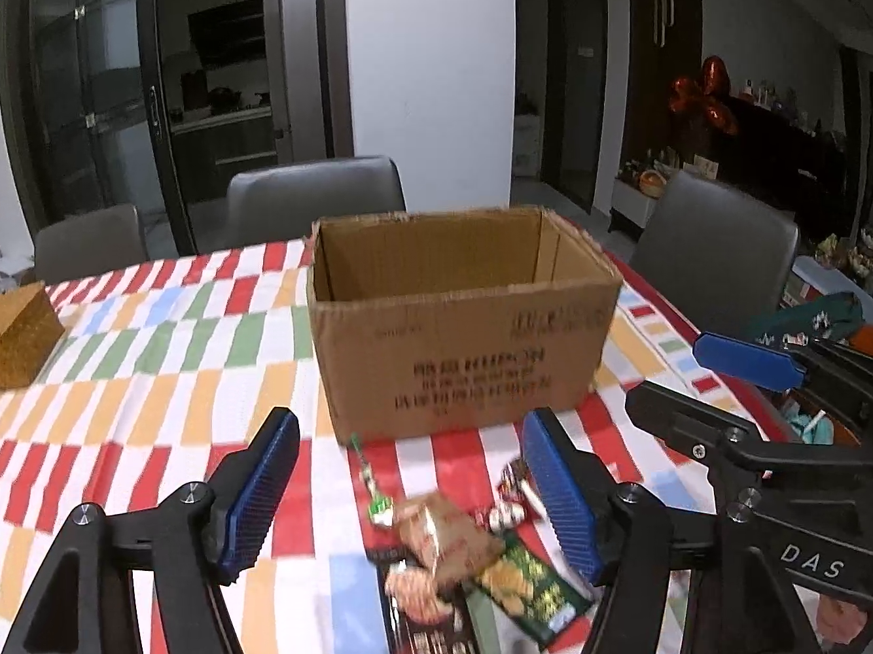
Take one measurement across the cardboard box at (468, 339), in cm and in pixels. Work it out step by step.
Real size ≈ 20.2 cm
Opposite edges: (458, 212), (475, 425)
Size in pixels = √((475 - 458)² + (425 - 212)²) = 214 px
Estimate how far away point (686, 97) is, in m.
1.866
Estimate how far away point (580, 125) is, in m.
2.786
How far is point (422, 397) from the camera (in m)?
0.310
